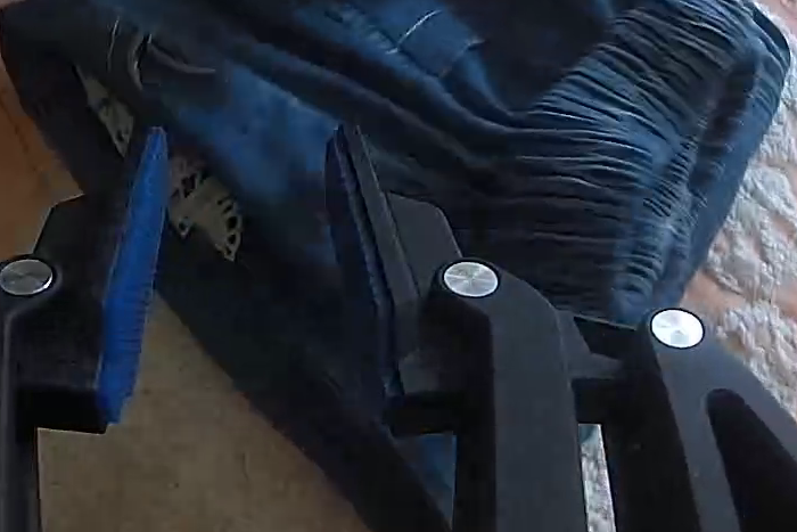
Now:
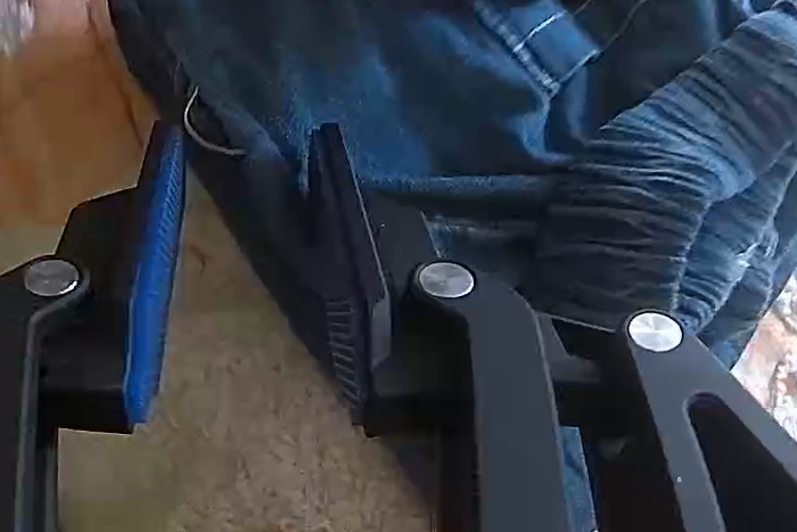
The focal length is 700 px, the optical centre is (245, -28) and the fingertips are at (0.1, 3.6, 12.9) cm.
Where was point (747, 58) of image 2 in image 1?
[657, 26]
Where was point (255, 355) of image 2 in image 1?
[180, 366]
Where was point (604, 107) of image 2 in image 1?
[519, 91]
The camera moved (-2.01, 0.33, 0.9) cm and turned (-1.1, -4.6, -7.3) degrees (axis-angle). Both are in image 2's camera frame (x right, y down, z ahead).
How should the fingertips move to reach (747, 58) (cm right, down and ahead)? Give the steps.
Match in image 1: (657, 26)
Lens distortion: too large to triangulate
Depth ~ 14.1 cm
Right of the camera ~ 12.5 cm
Down from the camera ~ 2.2 cm
Offset = (right, down, depth) - fingertips = (12.5, 2.2, 14.1) - (0.1, 3.6, 12.9) = (12.4, -1.4, 1.2) cm
Is that point where the fingertips would close? no
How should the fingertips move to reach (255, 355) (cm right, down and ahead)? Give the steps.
Match in image 1: (180, 366)
Lens distortion: too large to triangulate
Depth ~ 14.2 cm
Right of the camera ~ 0.2 cm
Down from the camera ~ 8.7 cm
Offset = (right, down, depth) - fingertips = (0.2, 8.7, 14.2) - (0.1, 3.6, 12.9) = (0.1, 5.1, 1.3) cm
Is that point where the fingertips would close? no
